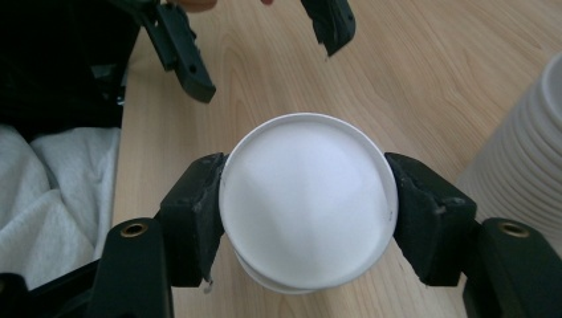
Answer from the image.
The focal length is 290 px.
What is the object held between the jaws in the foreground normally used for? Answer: Holding drinks
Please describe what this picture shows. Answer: A dark gripper holds a white cup above a wood-grain surface, with a stack of white cups on the right, part of another dark gripper at the top and light grey fabric on the left.
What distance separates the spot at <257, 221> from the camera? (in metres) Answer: 0.086
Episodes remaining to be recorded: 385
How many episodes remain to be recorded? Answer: 385 episodes
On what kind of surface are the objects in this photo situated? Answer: They are on a light brown surface with a wood-grain pattern.
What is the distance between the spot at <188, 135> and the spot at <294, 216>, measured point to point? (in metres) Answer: 0.210
